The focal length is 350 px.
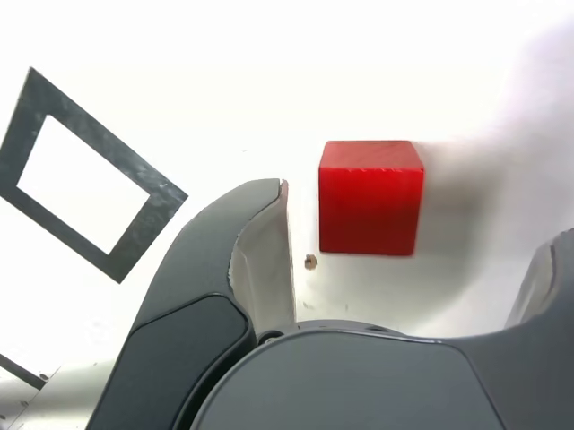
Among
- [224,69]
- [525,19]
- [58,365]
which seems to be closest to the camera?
[525,19]

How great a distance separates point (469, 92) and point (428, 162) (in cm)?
3.4

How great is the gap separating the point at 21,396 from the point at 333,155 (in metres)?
0.398

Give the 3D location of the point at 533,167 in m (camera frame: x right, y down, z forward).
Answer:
(0.113, -0.022, 0.158)

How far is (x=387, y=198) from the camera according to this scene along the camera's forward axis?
0.441ft

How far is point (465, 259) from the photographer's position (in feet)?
0.608

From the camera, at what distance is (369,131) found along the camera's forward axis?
165 mm

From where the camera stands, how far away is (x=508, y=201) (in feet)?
0.548

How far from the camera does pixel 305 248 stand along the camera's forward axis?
0.660 feet

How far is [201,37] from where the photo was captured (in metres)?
0.160

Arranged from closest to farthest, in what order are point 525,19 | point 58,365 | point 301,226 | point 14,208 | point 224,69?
point 525,19 → point 224,69 → point 301,226 → point 14,208 → point 58,365

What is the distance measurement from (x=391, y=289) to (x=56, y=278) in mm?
235

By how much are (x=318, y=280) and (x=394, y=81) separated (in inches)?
4.59

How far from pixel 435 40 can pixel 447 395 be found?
5.54 inches

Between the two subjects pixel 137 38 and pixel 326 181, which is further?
pixel 137 38

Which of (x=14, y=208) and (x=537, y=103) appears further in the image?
(x=14, y=208)

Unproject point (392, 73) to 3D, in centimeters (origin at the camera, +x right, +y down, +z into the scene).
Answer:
(4.7, -6.2, 15.2)

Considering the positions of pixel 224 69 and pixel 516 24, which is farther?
pixel 224 69

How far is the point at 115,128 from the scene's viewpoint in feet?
0.623

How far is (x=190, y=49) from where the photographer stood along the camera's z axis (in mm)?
163

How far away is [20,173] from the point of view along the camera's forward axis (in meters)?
0.217

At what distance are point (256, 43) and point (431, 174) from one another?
10.2 cm

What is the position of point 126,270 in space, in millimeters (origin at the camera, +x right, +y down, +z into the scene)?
(-108, 37, 237)
